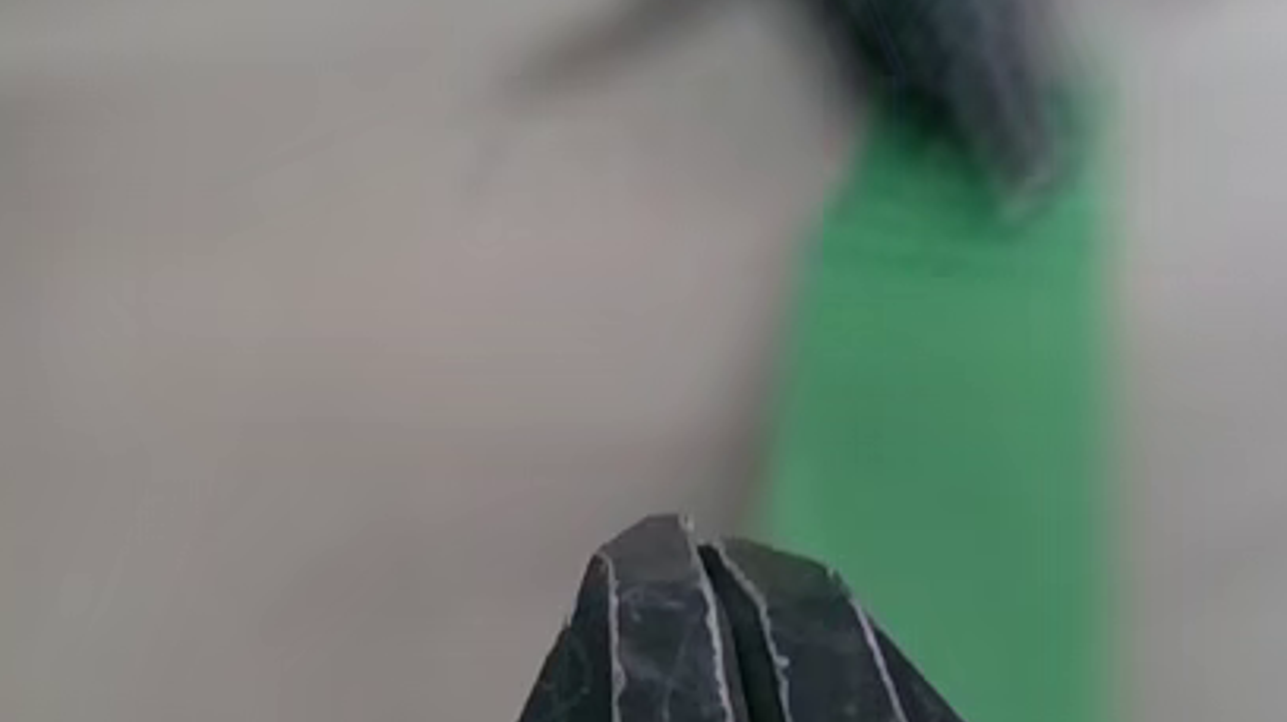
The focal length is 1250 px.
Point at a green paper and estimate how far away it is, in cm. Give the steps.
Pixel: (995, 373)
Edges: (771, 457), (1105, 457)
Size in the image = 1105 - 771 = 334 px
Real size ~ 3.9 cm
Depth = focal length * real size / size in the image = 1250 * 3.9 / 334 = 14.6 cm
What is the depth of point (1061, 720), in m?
0.126
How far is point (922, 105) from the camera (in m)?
0.170
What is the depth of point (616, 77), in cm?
19.5
